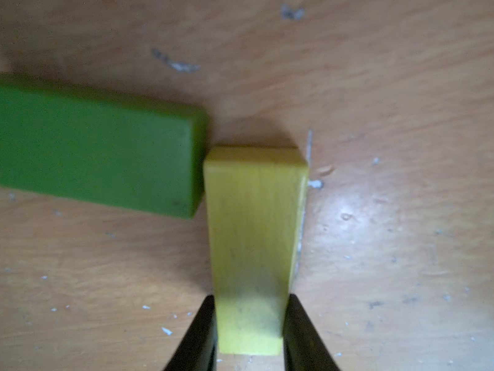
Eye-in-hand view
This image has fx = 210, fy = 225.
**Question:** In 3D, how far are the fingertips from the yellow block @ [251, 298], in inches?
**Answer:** ~0.9 in.

